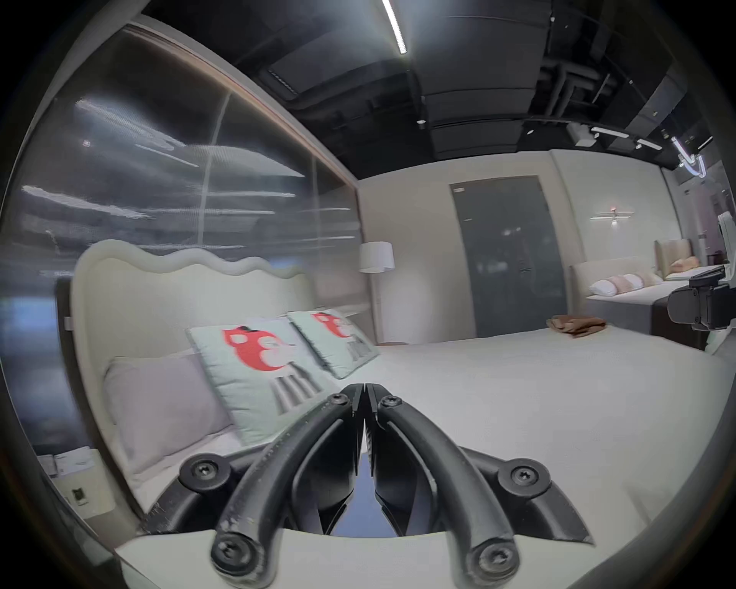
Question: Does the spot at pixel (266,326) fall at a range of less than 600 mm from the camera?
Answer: no

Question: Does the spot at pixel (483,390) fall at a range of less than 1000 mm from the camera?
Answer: yes

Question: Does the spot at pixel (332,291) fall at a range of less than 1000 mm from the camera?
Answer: no

